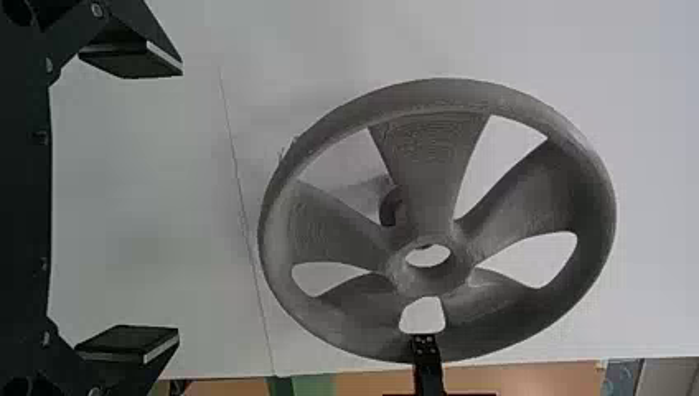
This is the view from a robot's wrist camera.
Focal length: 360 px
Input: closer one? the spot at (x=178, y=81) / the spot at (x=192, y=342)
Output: spot at (x=178, y=81)
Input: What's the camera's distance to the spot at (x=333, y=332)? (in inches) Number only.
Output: 14.1
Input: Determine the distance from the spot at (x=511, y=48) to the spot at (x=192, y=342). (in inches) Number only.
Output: 22.1
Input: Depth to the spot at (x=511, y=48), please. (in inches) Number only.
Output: 14.7
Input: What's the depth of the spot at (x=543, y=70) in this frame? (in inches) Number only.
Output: 15.0
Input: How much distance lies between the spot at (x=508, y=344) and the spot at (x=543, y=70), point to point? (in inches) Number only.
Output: 11.3
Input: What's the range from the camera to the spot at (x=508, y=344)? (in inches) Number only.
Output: 13.7
